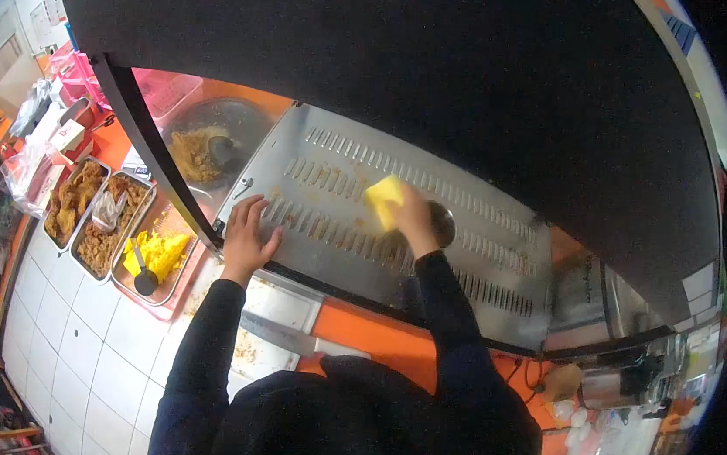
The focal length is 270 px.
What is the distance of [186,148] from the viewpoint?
0.596 metres

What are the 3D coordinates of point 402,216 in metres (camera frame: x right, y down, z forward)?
(0.077, -0.022, 0.524)

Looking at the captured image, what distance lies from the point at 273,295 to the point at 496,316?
52.3cm

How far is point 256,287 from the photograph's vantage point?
55.9cm

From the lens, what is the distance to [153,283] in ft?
1.508

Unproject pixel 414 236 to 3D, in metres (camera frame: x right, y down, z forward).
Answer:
(0.098, 0.016, 0.510)

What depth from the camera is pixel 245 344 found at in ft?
1.629

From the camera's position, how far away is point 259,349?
0.502 m

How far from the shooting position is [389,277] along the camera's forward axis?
528 mm

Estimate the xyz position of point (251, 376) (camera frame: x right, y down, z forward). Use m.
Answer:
(-0.231, 0.320, 0.474)

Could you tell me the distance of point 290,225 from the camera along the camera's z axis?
51.6 centimetres

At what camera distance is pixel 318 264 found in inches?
19.70

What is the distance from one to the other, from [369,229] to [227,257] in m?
0.287

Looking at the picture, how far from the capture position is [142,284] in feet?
1.445
